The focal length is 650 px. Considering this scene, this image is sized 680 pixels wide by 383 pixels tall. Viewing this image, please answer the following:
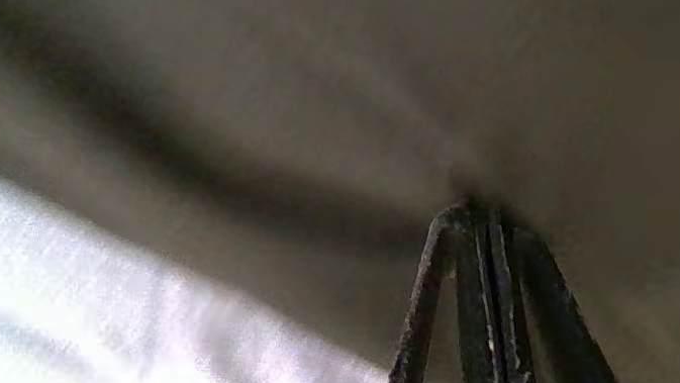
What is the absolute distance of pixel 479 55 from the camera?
111 mm

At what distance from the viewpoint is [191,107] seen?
0.139m

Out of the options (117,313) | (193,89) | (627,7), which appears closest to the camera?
(627,7)

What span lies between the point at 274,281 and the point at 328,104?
4.6cm

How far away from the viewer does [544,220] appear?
4.76 inches

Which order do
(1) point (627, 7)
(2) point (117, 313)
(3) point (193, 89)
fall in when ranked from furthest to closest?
(2) point (117, 313), (3) point (193, 89), (1) point (627, 7)

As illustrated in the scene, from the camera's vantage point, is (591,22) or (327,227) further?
(327,227)

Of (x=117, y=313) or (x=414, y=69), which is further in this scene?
(x=117, y=313)

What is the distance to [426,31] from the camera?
0.370ft

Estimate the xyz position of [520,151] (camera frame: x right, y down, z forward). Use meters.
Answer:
(0.034, -0.007, 0.117)

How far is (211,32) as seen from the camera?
13.0 cm

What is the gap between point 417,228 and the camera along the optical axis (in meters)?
0.131

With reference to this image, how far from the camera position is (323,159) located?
13.2 centimetres

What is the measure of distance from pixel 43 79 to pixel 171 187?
33mm

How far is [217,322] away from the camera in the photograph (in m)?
0.168

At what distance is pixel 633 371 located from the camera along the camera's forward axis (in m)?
0.128

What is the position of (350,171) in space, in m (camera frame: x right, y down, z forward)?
(0.003, -0.004, 0.131)

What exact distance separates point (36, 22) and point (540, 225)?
4.22 inches

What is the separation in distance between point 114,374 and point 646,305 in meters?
0.153

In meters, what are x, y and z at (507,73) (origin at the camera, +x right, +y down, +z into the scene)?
(0.029, -0.020, 0.111)

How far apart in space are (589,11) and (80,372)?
18.3cm
